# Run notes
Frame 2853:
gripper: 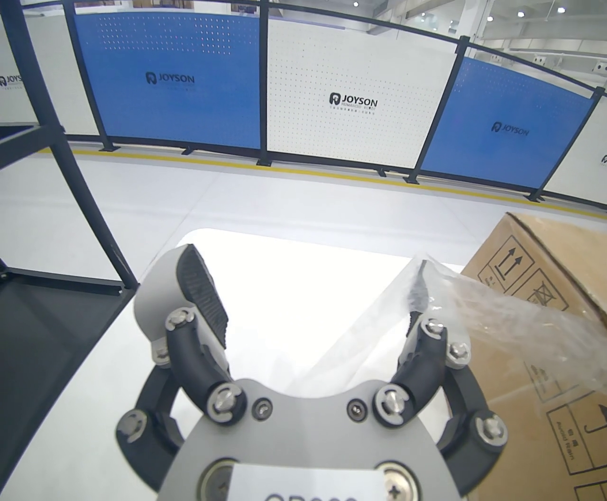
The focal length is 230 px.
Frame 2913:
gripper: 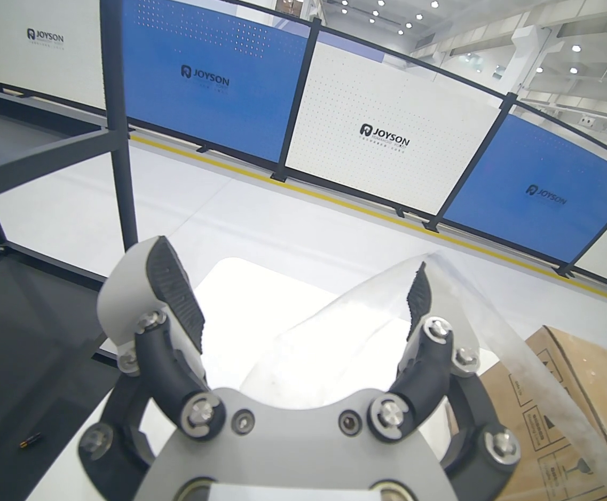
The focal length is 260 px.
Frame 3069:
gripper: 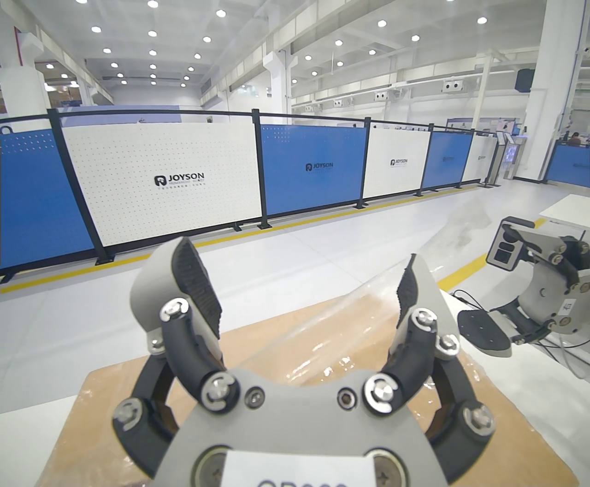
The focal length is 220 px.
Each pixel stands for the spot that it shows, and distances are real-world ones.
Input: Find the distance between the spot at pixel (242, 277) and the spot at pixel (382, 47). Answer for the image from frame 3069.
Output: approximately 33.2 ft
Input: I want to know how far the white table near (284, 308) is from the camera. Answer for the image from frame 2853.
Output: approximately 0.9 ft
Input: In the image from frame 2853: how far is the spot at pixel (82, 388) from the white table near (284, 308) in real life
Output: approximately 0.7 ft
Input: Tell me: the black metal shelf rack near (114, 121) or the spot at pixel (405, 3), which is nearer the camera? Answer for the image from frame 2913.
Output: the black metal shelf rack near (114, 121)
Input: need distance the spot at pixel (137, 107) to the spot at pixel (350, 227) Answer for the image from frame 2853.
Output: approximately 6.7 ft
